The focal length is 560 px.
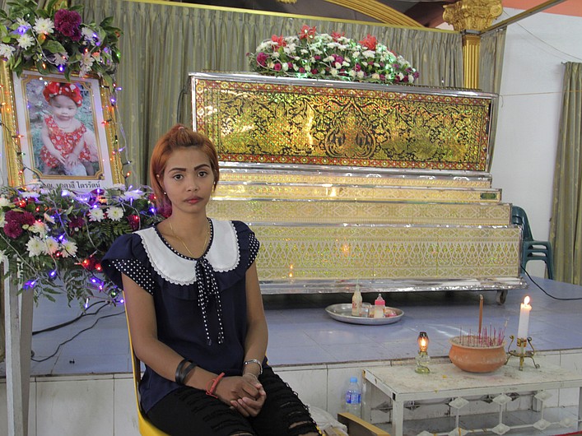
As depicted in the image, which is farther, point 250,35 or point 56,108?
point 250,35

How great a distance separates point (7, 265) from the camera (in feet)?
6.62

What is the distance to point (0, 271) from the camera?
2.16 m

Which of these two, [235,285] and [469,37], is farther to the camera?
[469,37]

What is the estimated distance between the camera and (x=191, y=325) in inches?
67.9

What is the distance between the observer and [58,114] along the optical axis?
2.42m

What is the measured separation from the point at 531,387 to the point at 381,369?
0.68m

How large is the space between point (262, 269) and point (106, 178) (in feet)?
5.32

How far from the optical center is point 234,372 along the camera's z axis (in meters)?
1.73

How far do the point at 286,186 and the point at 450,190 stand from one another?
1317 mm

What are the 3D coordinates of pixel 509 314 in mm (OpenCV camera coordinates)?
(1576, 696, 4077)

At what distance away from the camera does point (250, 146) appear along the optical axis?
4156mm

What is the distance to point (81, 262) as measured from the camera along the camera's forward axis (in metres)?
2.05

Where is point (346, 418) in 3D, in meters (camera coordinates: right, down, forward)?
(0.23, 0.84, 2.36)

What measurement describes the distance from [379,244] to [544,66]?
4.80 m

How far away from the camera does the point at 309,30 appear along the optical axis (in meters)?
4.45

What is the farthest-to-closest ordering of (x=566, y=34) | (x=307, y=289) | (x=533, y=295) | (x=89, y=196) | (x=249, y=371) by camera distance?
(x=566, y=34) > (x=533, y=295) > (x=307, y=289) > (x=89, y=196) > (x=249, y=371)

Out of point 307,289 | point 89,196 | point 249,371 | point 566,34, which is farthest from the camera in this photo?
point 566,34

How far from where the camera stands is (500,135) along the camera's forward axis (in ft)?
24.3

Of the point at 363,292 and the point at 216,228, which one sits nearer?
the point at 216,228

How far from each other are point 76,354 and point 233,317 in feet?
4.71

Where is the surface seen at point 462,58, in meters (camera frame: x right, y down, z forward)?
(2.09, -1.95, 6.91)

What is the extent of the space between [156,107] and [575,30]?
560cm
